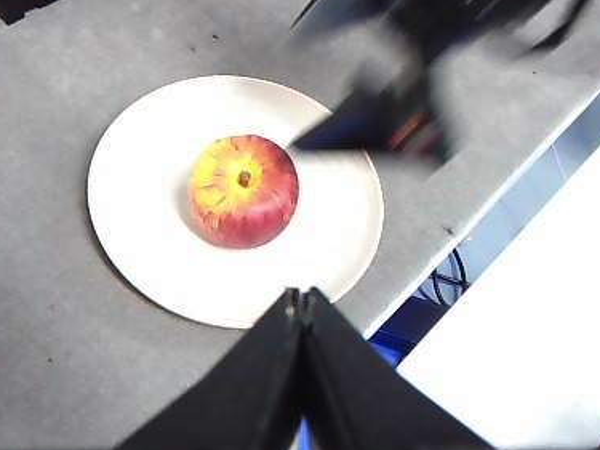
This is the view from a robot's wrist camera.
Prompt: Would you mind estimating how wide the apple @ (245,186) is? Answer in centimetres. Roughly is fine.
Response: 7 cm

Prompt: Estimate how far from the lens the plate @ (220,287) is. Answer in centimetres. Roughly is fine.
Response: 46 cm

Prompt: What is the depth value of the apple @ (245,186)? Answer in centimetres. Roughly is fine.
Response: 46 cm

